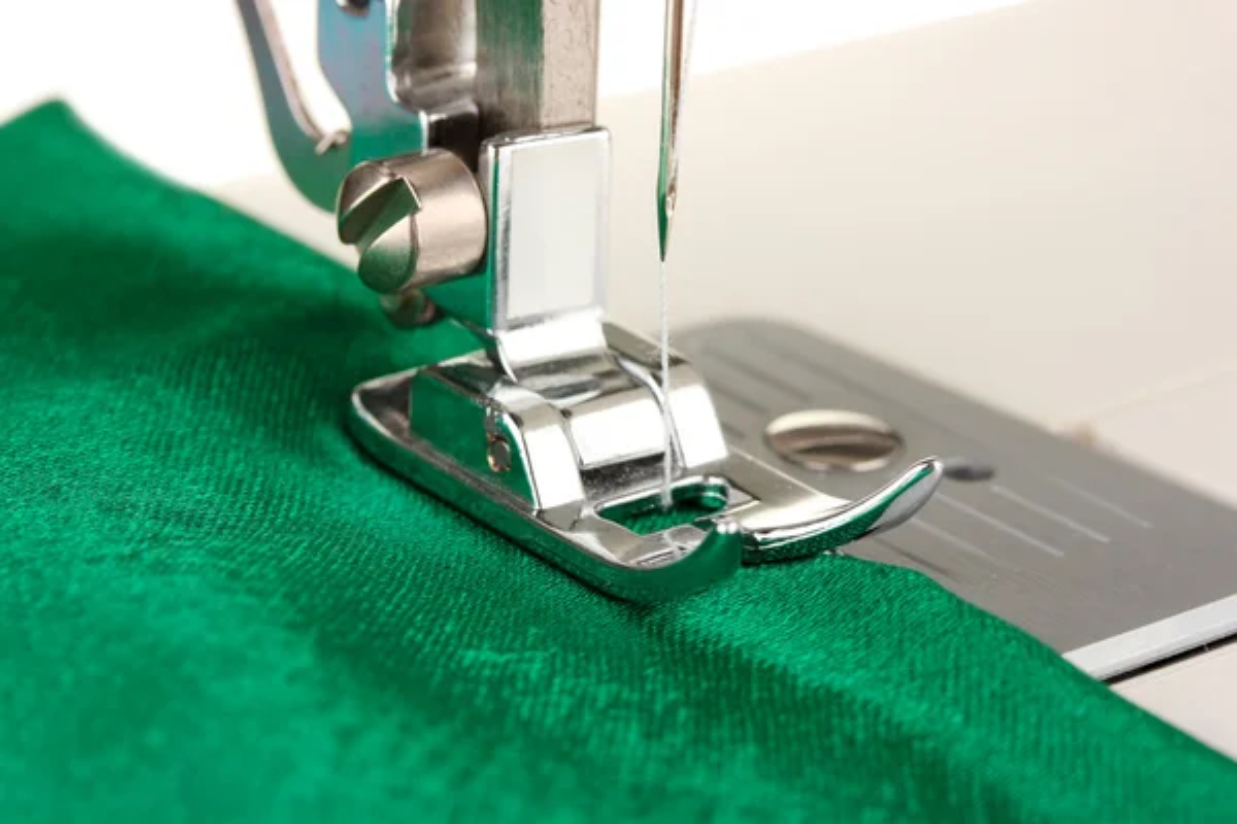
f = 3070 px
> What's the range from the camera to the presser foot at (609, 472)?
The z-distance from the camera to the presser foot at (609, 472) is 17.0 cm.
